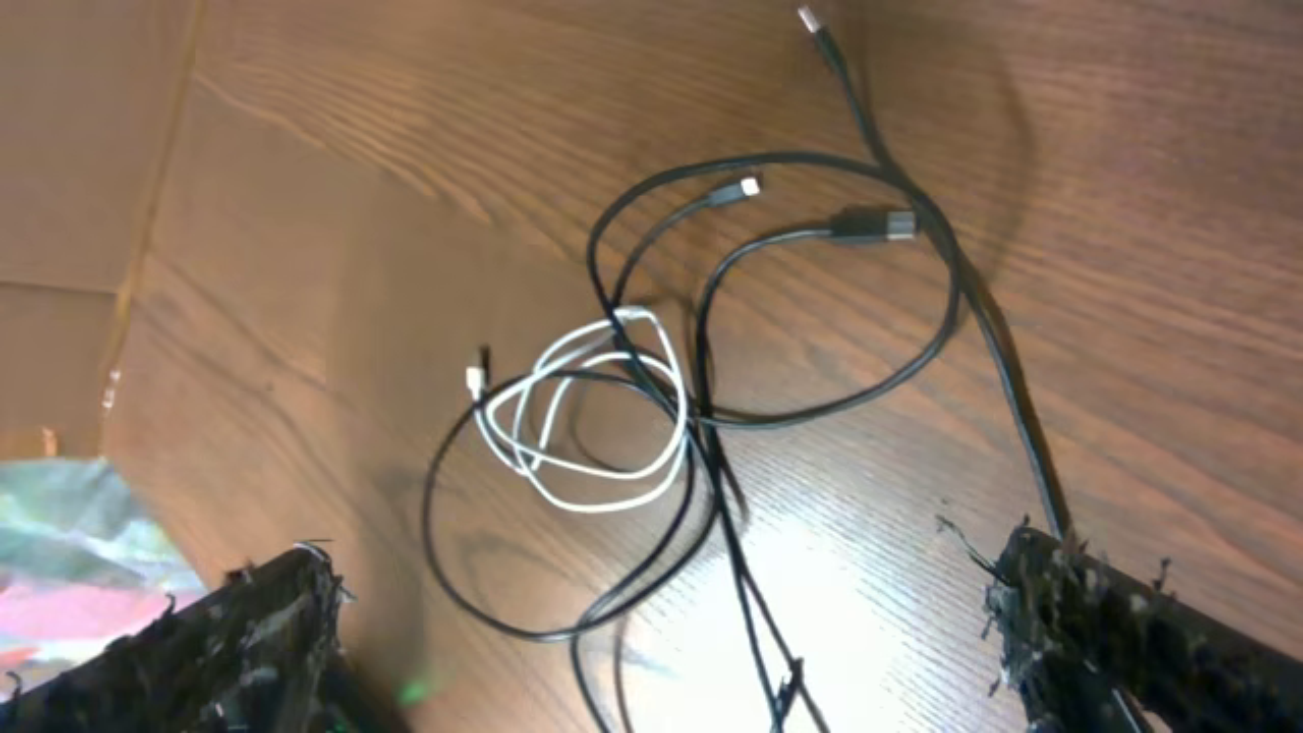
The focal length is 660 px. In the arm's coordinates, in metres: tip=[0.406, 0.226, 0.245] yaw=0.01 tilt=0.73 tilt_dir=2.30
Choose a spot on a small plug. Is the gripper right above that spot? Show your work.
Small plug: at (862, 224)
Going straight down, the gripper lands at: (919, 484)
Offset right in the picture ≈ -0.022 m
Offset up in the picture ≈ 0.125 m
Picture right, in the arm's axes = (cos(yaw), sin(yaw)) = (cos(0.01), sin(0.01)) = (1.000, 0.010)
Picture up, in the arm's axes = (-sin(yaw), cos(yaw)) = (-0.010, 1.000)
Move = offset right × picture right + offset up × picture up = -0.022 × (1.000, 0.010) + 0.125 × (-0.010, 1.000) = (-0.023, 0.125) m
Goal = tip + move = (0.406, 0.226) + (-0.023, 0.125) = (0.383, 0.351) m
Length of the move = √((-0.023)² + 0.125²) = 0.127 m
Lined up (within 0.02 m)? 0.127 ≥ 0.02, so no
